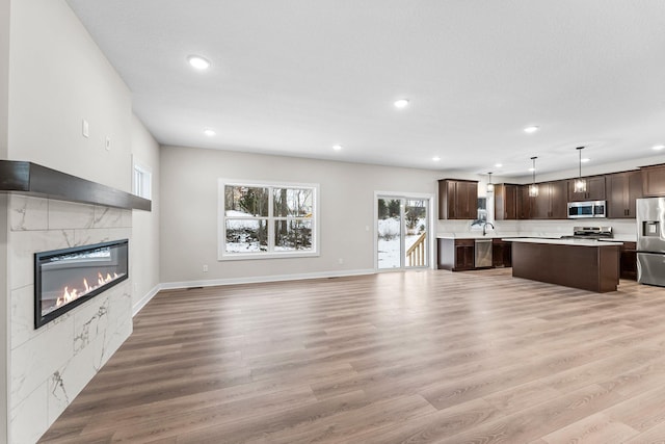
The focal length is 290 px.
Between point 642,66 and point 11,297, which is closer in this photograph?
point 11,297

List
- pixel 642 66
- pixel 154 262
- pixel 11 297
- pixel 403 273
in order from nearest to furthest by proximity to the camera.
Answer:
pixel 11 297, pixel 642 66, pixel 154 262, pixel 403 273

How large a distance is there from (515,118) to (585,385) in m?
3.23

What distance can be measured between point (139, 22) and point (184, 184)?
11.9ft

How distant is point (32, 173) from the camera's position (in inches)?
52.2

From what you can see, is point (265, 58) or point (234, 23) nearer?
point (234, 23)

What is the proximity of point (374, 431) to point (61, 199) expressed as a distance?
94.1 inches

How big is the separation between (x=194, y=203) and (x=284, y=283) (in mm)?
2300

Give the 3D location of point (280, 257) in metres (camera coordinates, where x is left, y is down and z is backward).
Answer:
(1.10, 0.74, -6.03)

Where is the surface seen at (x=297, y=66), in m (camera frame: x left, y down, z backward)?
(0.32, -1.43, -2.64)

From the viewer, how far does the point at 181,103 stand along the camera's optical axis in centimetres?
347

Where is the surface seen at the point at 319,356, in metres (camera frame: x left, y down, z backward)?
(0.12, 1.22, -2.62)

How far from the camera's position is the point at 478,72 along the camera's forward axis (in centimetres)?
273

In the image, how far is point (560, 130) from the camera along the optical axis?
172 inches

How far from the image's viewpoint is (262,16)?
201 cm

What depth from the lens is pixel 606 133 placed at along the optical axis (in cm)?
449

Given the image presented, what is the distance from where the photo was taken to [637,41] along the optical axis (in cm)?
222

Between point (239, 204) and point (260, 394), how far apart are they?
172 inches

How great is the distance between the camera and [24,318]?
154cm

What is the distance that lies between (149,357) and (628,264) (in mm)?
8790

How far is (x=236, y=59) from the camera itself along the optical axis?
2541 millimetres

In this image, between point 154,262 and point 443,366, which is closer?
point 443,366

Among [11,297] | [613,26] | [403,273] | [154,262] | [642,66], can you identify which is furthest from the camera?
[403,273]
